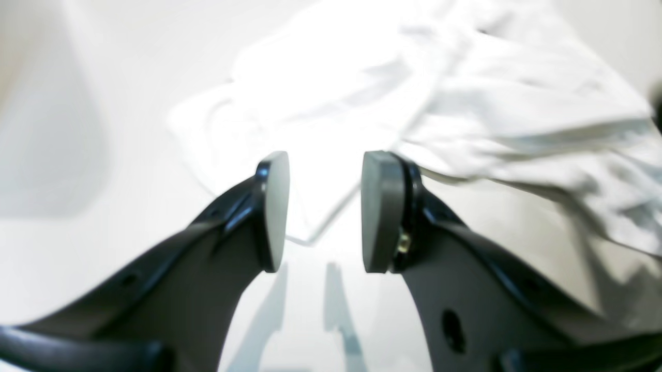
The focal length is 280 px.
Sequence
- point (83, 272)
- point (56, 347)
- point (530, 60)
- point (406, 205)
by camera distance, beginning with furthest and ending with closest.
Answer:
point (530, 60) → point (83, 272) → point (406, 205) → point (56, 347)

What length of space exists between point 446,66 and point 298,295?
267 millimetres

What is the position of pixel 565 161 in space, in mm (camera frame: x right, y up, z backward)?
(205, 25, -250)

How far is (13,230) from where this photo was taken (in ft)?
0.73

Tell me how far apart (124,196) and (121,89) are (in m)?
0.12

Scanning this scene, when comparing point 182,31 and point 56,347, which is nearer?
point 56,347

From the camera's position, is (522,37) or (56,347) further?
(522,37)

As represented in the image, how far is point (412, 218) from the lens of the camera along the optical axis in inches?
3.47

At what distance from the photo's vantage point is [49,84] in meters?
0.28

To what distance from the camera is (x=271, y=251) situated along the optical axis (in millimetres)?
95

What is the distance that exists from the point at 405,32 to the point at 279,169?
28.7 centimetres

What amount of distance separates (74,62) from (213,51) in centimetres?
14.4

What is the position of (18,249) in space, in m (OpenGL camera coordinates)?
(-0.253, -0.048, -0.218)

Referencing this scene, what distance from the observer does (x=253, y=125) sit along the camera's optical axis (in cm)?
26.4

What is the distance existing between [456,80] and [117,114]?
335mm

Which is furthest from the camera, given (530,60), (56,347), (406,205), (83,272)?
(530,60)

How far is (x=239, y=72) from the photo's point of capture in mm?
287

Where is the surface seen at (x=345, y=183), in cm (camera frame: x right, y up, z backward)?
(0.8, 0.5, -24.5)

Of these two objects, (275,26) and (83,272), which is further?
(275,26)

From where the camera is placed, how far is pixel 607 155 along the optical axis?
247 mm

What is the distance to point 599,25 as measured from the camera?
32.7 cm

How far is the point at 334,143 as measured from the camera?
260 mm

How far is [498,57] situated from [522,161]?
118 mm
